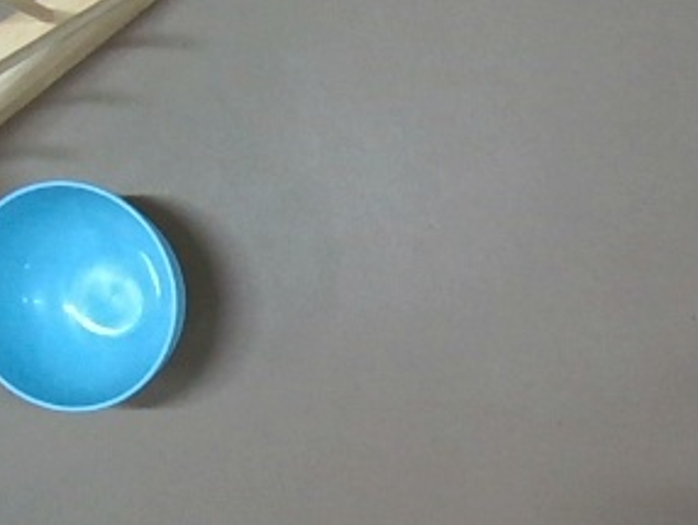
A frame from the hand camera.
If I'm looking through this camera, how far away is the spot at column 59, row 223?
About 626 millimeters.
How far apart, point to point, are the spot at column 557, row 194 and the spot at column 59, row 223?
About 304 millimeters.
How far off is the spot at column 289, row 394 from whoever took this picture?
About 616 millimeters.
